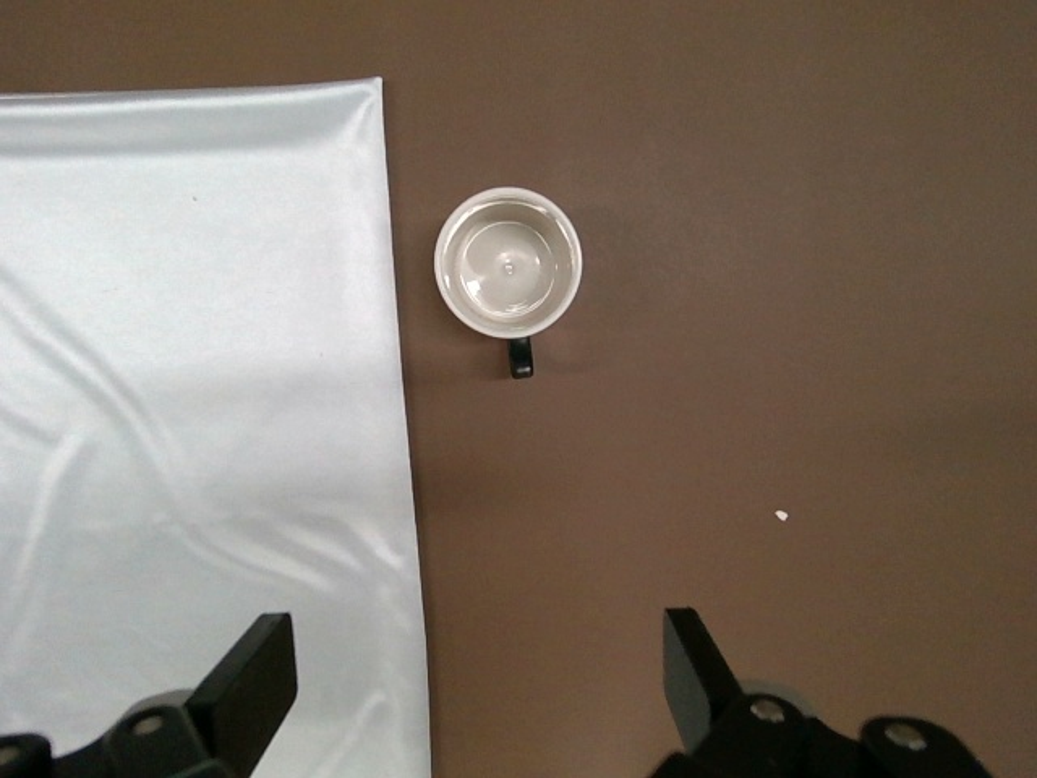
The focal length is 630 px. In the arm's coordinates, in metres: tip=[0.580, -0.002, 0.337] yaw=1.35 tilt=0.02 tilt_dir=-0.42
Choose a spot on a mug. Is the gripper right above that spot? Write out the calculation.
Mug: pixel (507, 261)
Spot straight below the gripper: (506, 410)
Error right in the picture: about 0.004 m
Error up in the picture: about 0.116 m
Picture right, in the arm's axes = (cos(yaw), sin(yaw)) = (cos(1.35), sin(1.35)) = (0.219, 0.976)
Picture up, in the arm's axes = (-sin(yaw), cos(yaw)) = (-0.976, 0.219)
Move = error right * picture right + error up * picture up = 0.004 * (0.219, 0.976) + 0.116 * (-0.976, 0.219) = (-0.112, 0.029) m
New position = tip + move = (0.580, -0.002) + (-0.112, 0.029) = (0.468, 0.027) m
Length of the move = sqrt((-0.112)^2 + 0.029^2) = 0.116 m
Lined up (within 0.02 m)? 0.116 >= 0.02, so no
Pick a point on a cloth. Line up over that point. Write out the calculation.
Cloth: pixel (195, 422)
Spot straight below the gripper: (506, 410)
Error right in the picture: about -0.245 m
Error up in the picture: about -0.005 m
Picture right, in the arm's axes = (cos(yaw), sin(yaw)) = (cos(1.35), sin(1.35)) = (0.219, 0.976)
Picture up, in the arm's axes = (-sin(yaw), cos(yaw)) = (-0.976, 0.219)
Move = error right * picture right + error up * picture up = -0.245 * (0.219, 0.976) + (-0.005) * (-0.976, 0.219) = (-0.049, -0.240) m
New position = tip + move = (0.580, -0.002) + (-0.049, -0.240) = (0.531, -0.242) m
Length of the move = sqrt((-0.049)^2 + (-0.240)^2) = 0.245 m
Lined up before the move (within 0.02 m)? 0.245 >= 0.02, so no
